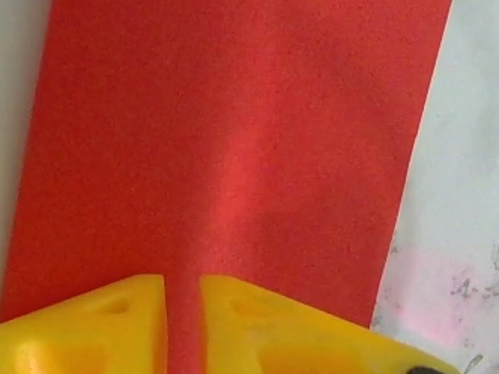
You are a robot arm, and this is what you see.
**Forward distance along the gripper's axis, fingertips to the red paper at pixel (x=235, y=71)? Roughly is fine.**
2 centimetres more.

**What lateral offset separates the red paper from the gripper's fingertips? Roughly is fine.**
Looks like 1 centimetre to the right.

**Going by the picture from the wrist, should the gripper shift up or shift down to point at the red paper?**
Shift up, then it points at the red paper.

